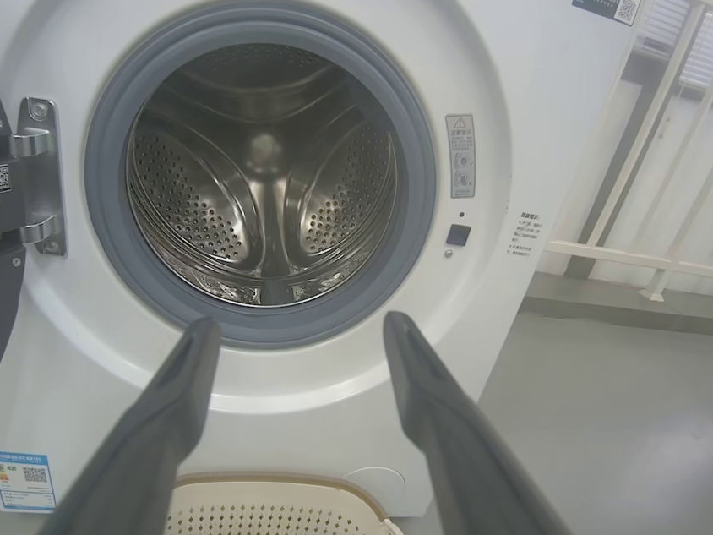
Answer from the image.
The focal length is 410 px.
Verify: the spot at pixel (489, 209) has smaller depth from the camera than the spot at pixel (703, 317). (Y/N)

Y

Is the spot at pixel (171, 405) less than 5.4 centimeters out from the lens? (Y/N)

N

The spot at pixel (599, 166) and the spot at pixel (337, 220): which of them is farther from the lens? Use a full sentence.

In terms of distance to the camera, between the spot at pixel (599, 166) and the spot at pixel (337, 220) the larger belongs to the spot at pixel (599, 166).

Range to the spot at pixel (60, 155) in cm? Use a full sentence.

The distance between the camera and the spot at pixel (60, 155) comes out to 33.5 centimeters.

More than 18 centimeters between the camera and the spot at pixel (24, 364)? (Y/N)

Y

